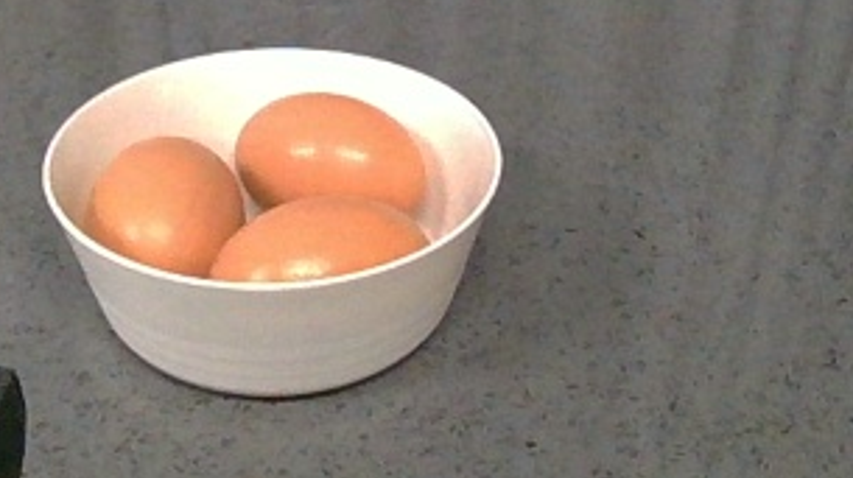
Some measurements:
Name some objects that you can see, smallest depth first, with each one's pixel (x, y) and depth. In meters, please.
white bowl: [283, 339]; 0.258 m
brown egg: [314, 236]; 0.268 m
brown egg: [163, 202]; 0.285 m
brown egg: [317, 143]; 0.317 m

